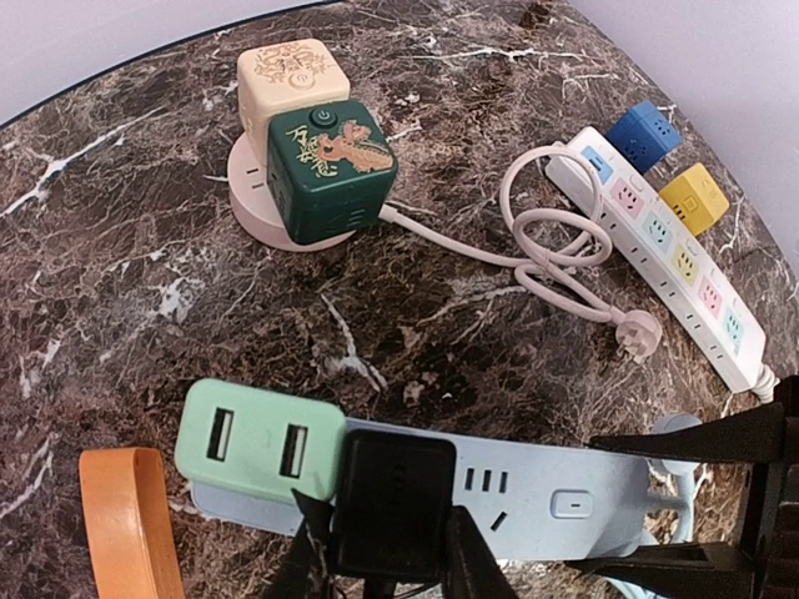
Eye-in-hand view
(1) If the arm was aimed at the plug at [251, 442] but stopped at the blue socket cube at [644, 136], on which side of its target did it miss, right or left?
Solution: Right.
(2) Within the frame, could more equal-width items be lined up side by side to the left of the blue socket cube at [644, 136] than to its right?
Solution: Yes.
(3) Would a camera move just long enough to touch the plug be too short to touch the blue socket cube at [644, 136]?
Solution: Yes.
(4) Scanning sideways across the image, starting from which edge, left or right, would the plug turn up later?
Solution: Right.
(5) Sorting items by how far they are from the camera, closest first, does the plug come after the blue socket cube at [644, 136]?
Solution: No.
